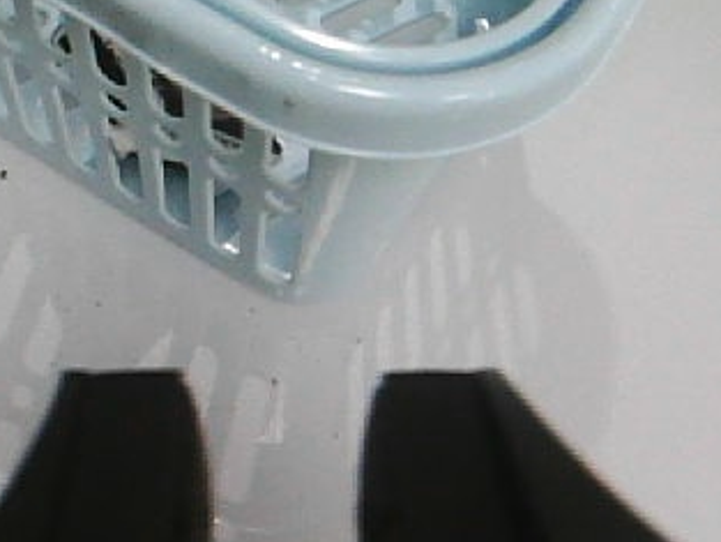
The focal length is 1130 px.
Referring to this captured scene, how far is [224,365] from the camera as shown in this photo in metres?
0.393

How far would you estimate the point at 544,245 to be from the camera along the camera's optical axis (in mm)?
433

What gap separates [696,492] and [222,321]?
0.553 ft

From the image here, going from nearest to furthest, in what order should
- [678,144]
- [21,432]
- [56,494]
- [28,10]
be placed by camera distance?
[56,494] < [28,10] < [21,432] < [678,144]

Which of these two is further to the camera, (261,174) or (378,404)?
(261,174)

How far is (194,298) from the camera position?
40.1 cm

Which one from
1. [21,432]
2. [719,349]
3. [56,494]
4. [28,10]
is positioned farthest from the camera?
[719,349]

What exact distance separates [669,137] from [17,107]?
0.255m

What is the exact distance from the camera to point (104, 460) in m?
0.101

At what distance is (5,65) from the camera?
0.346 metres

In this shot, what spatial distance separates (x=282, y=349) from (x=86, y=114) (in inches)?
4.30

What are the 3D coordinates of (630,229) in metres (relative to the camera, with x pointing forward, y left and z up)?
(0.442, -0.101, 0.016)

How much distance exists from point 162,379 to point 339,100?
11.7 centimetres

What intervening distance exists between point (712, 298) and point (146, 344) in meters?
0.208

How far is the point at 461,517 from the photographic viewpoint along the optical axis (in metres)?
0.097

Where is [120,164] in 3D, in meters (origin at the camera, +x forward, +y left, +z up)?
(0.380, 0.082, 0.036)

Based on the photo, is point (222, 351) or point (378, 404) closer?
point (378, 404)

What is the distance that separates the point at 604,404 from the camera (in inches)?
16.18

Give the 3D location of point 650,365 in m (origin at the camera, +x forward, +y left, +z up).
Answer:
(0.419, -0.102, -0.032)

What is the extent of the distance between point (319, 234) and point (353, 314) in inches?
3.25

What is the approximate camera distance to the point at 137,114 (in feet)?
1.051

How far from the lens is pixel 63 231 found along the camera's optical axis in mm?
403
